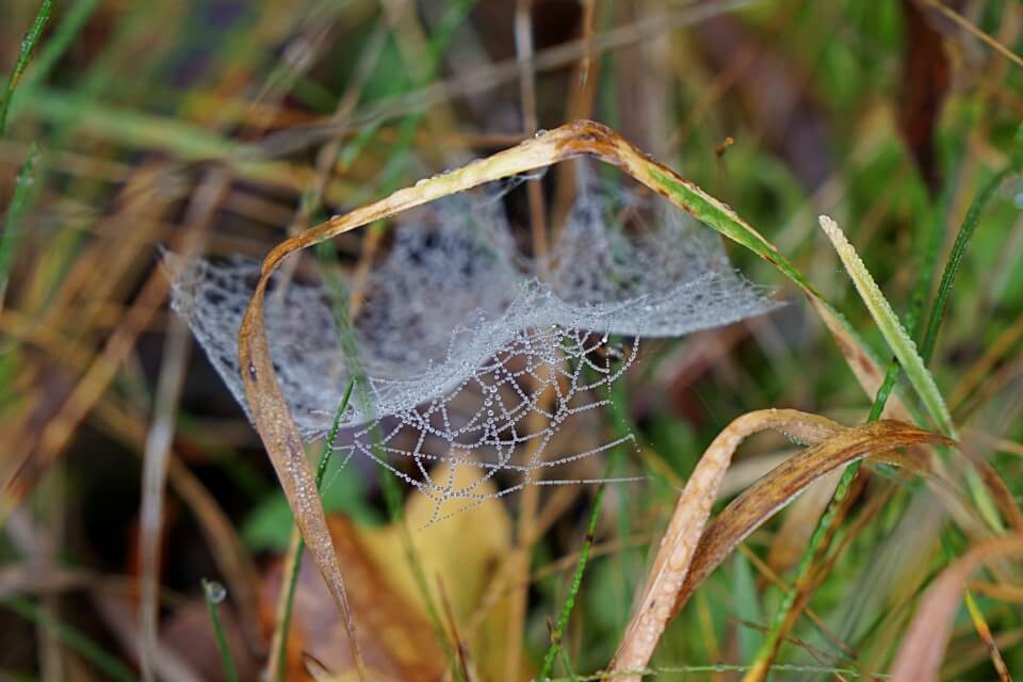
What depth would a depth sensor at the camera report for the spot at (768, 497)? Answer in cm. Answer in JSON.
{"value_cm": 20.1}
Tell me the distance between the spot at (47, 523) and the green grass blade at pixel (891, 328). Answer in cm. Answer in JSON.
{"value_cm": 19.3}
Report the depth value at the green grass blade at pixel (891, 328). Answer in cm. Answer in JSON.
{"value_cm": 21.2}
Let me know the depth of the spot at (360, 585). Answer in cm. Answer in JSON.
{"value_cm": 27.6}
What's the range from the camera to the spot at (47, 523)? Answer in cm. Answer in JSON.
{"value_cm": 31.5}
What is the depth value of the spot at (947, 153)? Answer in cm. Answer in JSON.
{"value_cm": 30.5}
